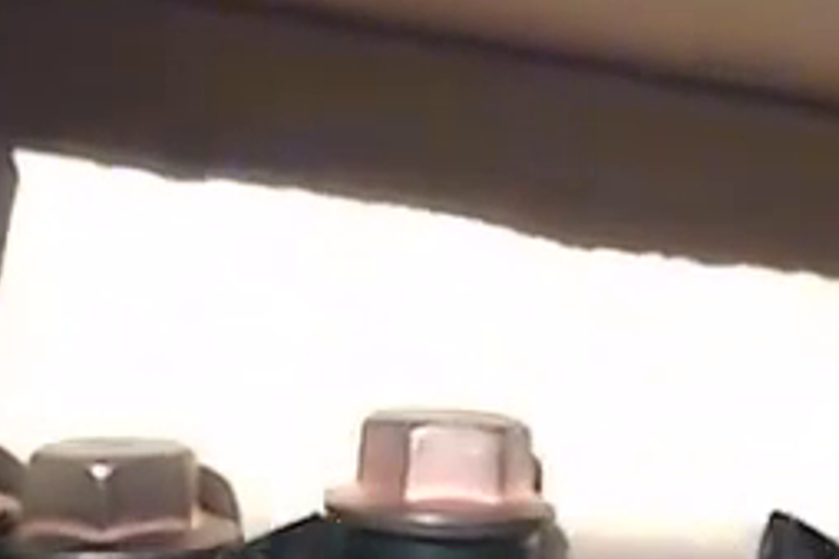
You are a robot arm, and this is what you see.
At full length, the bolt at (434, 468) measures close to 16 mm.
